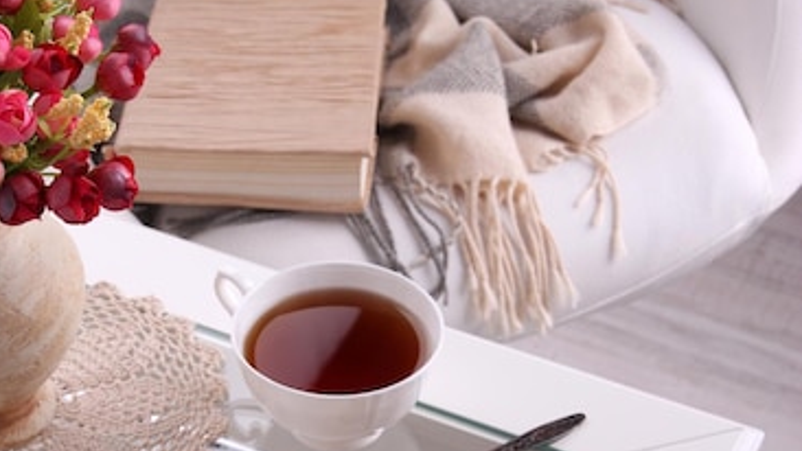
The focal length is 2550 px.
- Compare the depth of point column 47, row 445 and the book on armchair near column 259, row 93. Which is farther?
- The book on armchair near column 259, row 93.
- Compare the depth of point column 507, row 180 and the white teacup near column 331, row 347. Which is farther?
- Point column 507, row 180.
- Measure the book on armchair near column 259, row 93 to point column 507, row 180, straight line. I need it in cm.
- Roughly 16.6 cm.
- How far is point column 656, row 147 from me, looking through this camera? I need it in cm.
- Roughly 166.8 cm.
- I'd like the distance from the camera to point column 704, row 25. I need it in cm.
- Roughly 179.4 cm.
